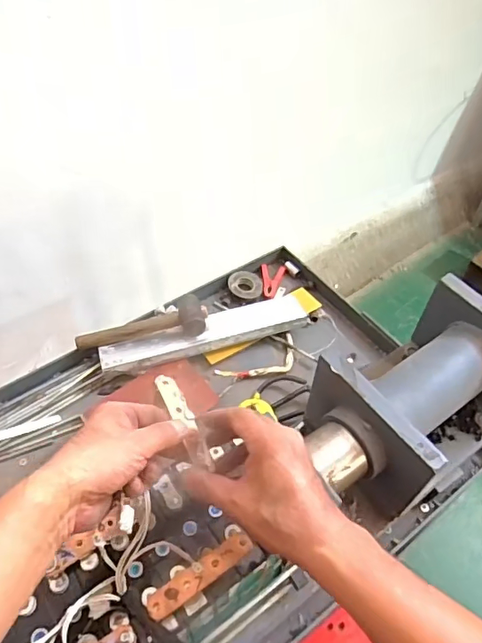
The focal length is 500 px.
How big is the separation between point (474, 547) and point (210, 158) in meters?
1.41

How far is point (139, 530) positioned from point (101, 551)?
54mm

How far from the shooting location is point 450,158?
218.0 cm

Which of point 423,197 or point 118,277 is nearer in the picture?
point 118,277

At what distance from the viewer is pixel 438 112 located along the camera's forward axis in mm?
1950

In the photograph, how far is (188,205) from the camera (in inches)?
63.13

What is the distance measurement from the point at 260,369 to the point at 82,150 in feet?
2.69

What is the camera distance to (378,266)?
2122 millimetres

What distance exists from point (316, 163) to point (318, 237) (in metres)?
0.28

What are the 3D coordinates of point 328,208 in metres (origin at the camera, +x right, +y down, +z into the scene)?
(0.336, -0.435, 1.915)

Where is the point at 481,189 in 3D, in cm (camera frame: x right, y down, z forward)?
(109.4, -59.8, 225.9)

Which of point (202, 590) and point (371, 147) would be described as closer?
point (202, 590)

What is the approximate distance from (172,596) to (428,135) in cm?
202.1

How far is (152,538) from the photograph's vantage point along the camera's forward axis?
497mm

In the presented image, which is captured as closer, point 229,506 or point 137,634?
point 229,506

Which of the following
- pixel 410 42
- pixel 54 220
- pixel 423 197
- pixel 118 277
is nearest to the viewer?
pixel 54 220

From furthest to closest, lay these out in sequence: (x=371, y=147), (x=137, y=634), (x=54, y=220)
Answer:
(x=371, y=147) > (x=54, y=220) > (x=137, y=634)

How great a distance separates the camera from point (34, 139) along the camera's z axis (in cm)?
127.0

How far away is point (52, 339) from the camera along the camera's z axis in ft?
4.86

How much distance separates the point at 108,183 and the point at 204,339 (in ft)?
2.27

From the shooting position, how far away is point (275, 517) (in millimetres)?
373

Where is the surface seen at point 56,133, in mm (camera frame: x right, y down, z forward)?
(-481, -491, 1295)

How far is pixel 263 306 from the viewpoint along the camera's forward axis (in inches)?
41.37
